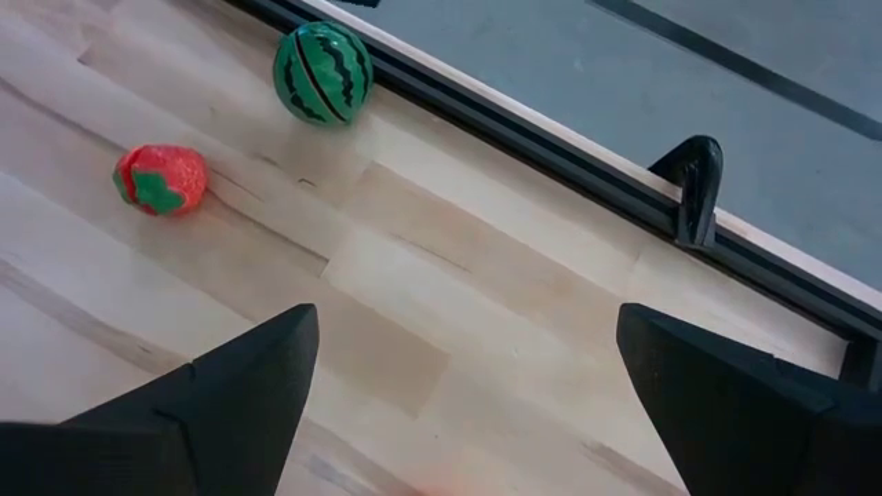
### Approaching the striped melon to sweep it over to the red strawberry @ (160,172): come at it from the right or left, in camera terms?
right

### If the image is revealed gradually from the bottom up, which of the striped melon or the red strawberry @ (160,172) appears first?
the red strawberry

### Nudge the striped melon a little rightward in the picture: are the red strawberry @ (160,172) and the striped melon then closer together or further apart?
further apart

